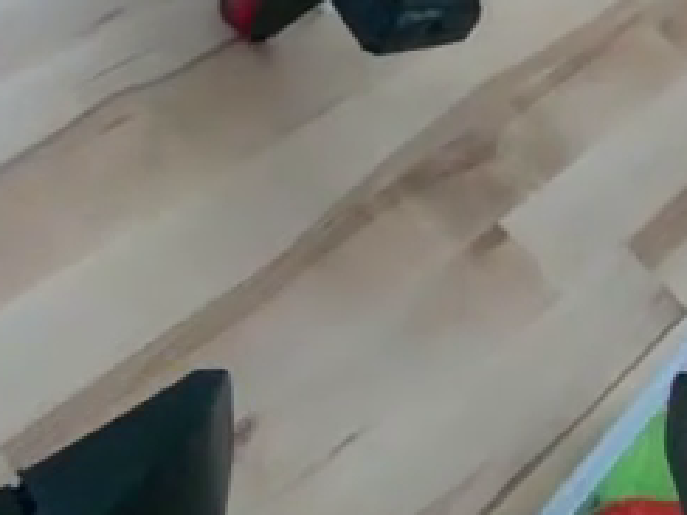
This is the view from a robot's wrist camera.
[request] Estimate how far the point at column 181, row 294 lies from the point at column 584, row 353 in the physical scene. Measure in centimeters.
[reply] 17.3 centimeters
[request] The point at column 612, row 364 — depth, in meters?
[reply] 0.392 meters
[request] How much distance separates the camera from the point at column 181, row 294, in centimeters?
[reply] 36.0 centimeters
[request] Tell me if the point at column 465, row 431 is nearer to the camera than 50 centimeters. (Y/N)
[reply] Y
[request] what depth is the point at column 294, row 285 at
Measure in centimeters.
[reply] 37.3 centimeters
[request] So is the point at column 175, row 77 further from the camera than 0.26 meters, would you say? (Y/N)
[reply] Y
